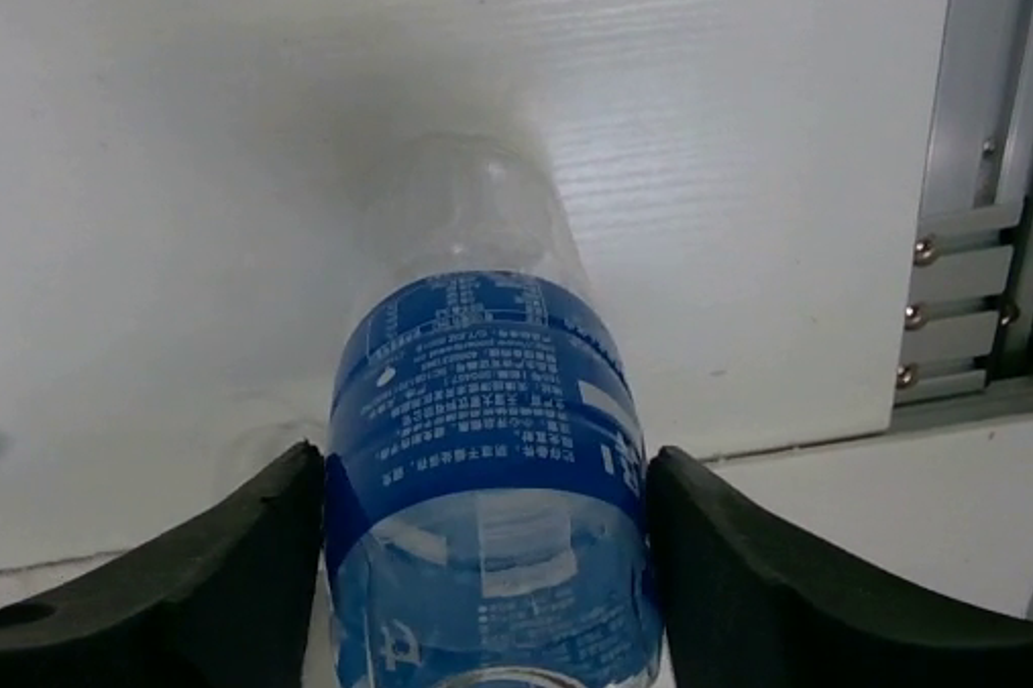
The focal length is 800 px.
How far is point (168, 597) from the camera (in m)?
0.08
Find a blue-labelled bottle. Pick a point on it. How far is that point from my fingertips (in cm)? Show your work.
Where the fingertips would meet: pixel (486, 460), depth ≈ 14.9 cm
Blue-labelled bottle: pixel (498, 629), depth ≈ 11.2 cm
Ahead = object depth - fingertip depth = 11.2 - 14.9 = -3.7 cm
Right of the fingertips ≈ 0.2 cm
Down from the fingertips ≈ 1.8 cm
Straight-line distance = sqrt(ahead^2 + right^2 + down^2) = sqrt((-3.7)^2 + 0.2^2 + 1.8^2) = 4.1 cm
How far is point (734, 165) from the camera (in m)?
0.26
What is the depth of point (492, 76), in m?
0.24
